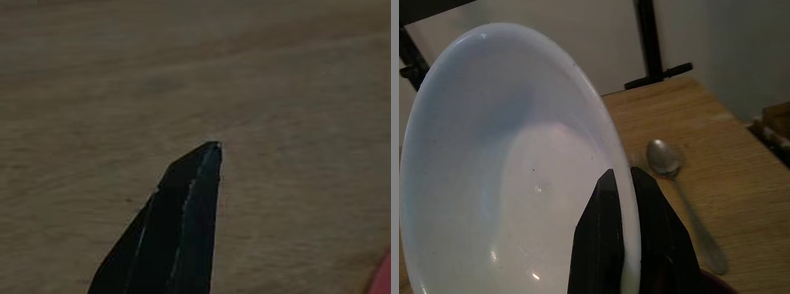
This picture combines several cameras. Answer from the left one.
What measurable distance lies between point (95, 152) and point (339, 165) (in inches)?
5.00

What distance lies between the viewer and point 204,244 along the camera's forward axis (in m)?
0.093

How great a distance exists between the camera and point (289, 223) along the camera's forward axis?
0.247 m

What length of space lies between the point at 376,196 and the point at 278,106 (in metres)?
0.079

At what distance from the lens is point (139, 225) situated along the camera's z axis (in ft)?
0.277

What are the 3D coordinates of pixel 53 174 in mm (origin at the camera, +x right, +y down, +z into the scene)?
(-69, 12, 272)

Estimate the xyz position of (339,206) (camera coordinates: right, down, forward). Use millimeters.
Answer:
(70, 29, 251)

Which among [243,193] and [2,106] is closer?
[243,193]

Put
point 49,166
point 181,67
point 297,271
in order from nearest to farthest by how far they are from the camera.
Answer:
1. point 297,271
2. point 49,166
3. point 181,67

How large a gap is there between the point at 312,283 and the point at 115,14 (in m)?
0.235

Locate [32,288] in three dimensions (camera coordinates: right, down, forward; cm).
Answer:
(-6.5, 5.7, 23.2)

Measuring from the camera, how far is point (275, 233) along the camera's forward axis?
9.58 inches

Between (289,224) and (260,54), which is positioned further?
(260,54)

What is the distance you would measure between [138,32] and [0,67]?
3.39 inches

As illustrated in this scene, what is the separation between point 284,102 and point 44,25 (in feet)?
0.568

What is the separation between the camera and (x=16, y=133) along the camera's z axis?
0.960 feet

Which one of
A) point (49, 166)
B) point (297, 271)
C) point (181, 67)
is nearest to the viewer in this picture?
point (297, 271)

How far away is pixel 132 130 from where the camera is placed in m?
0.292

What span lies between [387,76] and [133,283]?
0.284m

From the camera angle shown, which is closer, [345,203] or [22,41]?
[345,203]

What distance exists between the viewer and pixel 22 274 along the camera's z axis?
236mm

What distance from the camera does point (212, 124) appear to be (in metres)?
0.293

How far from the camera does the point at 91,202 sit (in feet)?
0.852
